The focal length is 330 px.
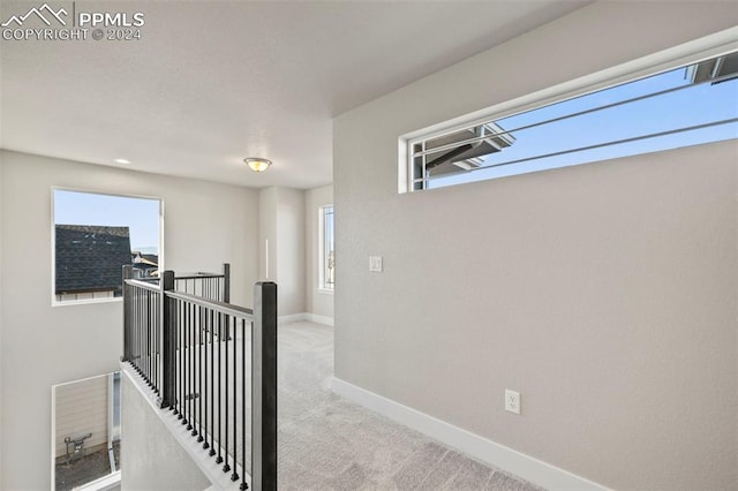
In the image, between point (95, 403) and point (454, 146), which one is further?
point (95, 403)

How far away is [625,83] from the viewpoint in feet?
5.20

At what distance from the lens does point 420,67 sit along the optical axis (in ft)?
7.06

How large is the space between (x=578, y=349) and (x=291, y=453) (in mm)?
1742

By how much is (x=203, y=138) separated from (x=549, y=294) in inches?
138

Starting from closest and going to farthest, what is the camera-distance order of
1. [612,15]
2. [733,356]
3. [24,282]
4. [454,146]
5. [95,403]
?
[733,356] < [612,15] < [454,146] < [24,282] < [95,403]

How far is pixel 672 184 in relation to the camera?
1395 millimetres

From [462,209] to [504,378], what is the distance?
3.40 feet

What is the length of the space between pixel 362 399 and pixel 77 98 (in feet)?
10.6

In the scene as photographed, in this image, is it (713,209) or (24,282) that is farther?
(24,282)

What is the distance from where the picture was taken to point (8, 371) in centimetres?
376

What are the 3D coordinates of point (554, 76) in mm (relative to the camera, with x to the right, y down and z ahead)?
(972, -887, 1714)

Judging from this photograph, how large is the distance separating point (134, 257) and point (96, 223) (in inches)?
25.8

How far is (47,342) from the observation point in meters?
4.02

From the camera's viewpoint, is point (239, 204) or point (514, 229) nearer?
point (514, 229)

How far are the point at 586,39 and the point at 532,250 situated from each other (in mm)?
1073

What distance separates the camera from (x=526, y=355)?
5.91 ft

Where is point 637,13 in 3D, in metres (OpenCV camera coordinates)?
(1.21, -1.04, 1.47)

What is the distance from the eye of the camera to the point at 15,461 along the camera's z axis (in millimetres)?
3834

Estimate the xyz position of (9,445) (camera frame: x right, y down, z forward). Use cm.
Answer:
(-417, 232, 379)

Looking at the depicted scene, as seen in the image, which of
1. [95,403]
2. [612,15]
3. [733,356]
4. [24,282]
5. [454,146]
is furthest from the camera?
[95,403]

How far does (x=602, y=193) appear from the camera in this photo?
1.57 metres

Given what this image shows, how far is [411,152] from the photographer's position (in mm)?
2467
